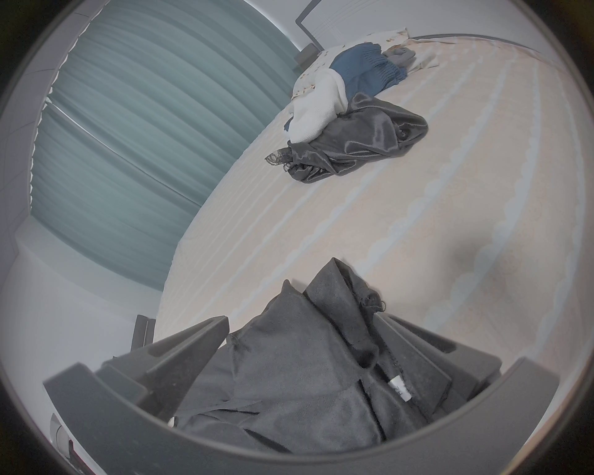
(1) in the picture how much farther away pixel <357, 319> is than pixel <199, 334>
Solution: Estimated 48mm.
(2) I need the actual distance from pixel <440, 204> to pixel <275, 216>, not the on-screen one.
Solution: Around 251mm.
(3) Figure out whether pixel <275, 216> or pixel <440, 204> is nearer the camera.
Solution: Going with pixel <440, 204>.
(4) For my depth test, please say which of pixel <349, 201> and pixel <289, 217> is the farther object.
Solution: I'd go with pixel <289, 217>.
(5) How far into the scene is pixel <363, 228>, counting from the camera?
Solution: The camera is 165mm from pixel <363, 228>.
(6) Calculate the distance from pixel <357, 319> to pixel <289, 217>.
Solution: Close to 193mm.
